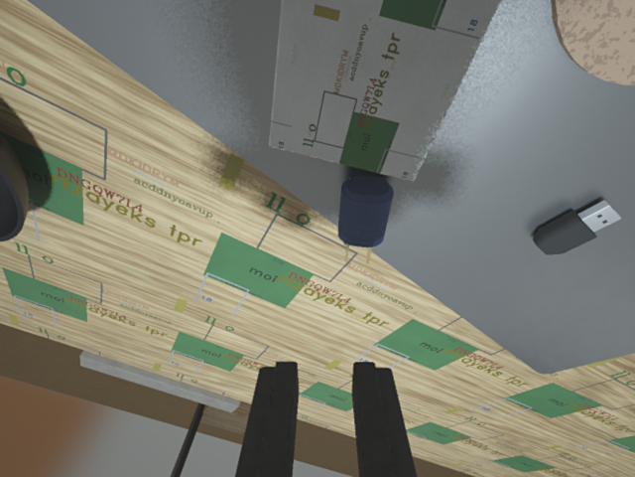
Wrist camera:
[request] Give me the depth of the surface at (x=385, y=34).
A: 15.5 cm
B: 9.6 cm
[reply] B
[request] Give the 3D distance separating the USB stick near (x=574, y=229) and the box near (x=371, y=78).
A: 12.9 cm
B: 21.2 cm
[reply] A
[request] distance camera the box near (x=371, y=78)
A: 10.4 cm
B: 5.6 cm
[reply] A
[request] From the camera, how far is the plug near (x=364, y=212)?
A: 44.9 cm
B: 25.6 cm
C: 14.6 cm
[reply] C
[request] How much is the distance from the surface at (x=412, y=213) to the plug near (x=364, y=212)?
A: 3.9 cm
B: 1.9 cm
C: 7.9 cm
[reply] A
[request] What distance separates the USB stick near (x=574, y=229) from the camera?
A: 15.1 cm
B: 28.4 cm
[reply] A
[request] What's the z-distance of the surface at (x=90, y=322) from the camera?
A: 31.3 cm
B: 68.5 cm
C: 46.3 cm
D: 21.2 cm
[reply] A
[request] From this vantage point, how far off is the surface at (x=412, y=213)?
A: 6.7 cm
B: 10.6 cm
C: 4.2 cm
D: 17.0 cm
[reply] D
